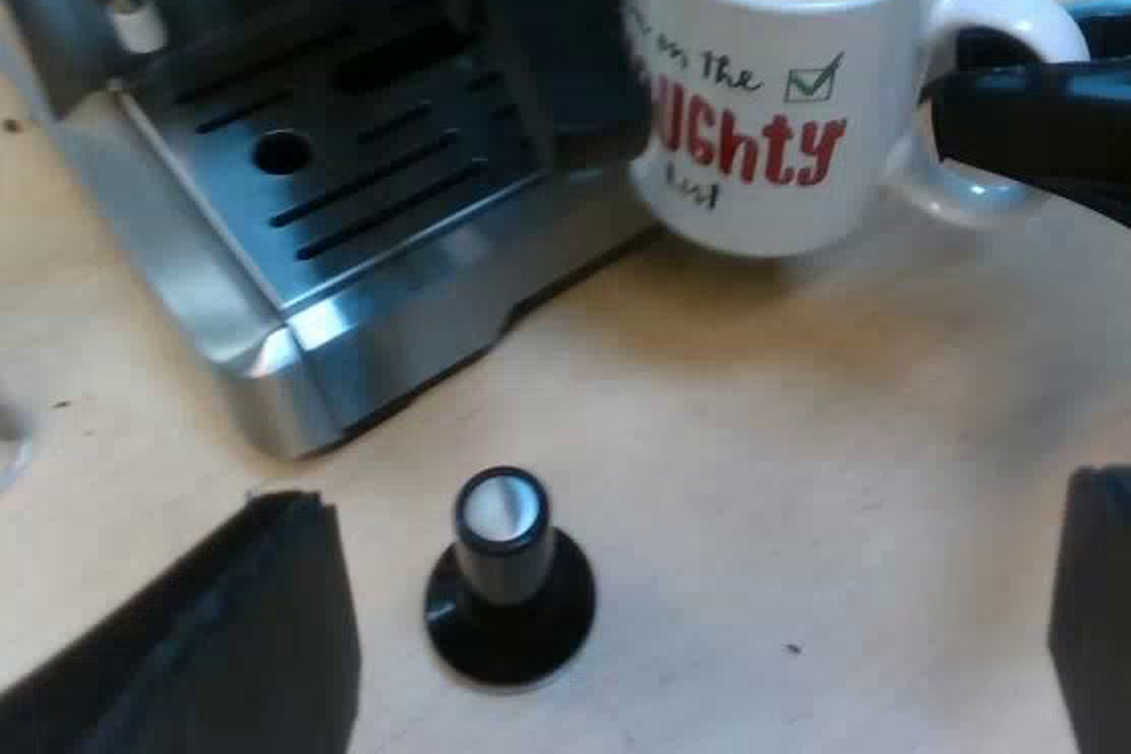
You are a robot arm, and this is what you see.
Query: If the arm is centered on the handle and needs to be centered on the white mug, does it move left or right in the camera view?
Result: Left
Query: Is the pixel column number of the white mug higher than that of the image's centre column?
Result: Yes
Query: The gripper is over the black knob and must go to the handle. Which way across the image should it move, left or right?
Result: Right
